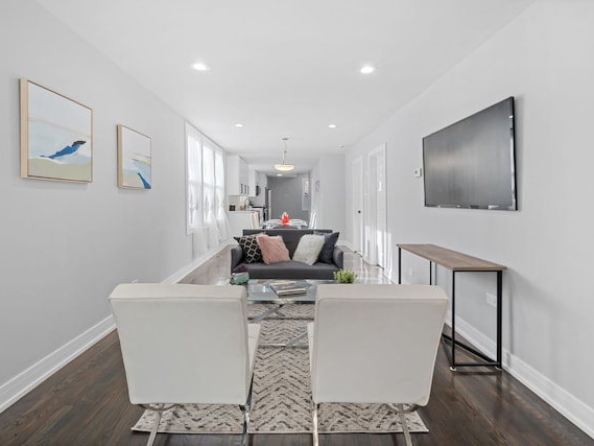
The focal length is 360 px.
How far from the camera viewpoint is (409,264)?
15.8ft

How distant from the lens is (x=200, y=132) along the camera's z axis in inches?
269

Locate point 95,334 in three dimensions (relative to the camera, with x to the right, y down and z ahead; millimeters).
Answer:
(-1754, 972, 3135)

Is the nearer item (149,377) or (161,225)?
(149,377)

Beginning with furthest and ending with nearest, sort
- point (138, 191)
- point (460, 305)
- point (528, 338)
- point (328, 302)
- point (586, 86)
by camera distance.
point (138, 191) → point (460, 305) → point (528, 338) → point (586, 86) → point (328, 302)

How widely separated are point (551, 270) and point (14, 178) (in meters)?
3.37

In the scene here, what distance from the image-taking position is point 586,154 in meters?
1.97

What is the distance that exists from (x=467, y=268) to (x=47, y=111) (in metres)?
3.16

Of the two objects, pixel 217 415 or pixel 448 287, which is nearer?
pixel 217 415

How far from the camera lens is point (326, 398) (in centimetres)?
169

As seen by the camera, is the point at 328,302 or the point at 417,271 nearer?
the point at 328,302

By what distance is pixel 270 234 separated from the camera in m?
4.92

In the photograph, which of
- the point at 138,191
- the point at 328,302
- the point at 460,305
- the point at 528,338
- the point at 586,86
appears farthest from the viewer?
the point at 138,191

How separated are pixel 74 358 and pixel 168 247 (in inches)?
91.5

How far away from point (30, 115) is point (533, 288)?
347 cm

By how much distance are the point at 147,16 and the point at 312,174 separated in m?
12.0

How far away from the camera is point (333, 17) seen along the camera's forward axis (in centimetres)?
258

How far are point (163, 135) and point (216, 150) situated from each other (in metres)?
3.55

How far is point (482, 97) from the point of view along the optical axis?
2.99 metres

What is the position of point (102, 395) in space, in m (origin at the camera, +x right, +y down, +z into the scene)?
(-1.22, 1.08, 2.26)

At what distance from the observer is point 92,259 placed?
122 inches

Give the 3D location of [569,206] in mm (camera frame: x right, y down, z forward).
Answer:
(1569, -96, 2087)

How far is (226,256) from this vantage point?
801cm
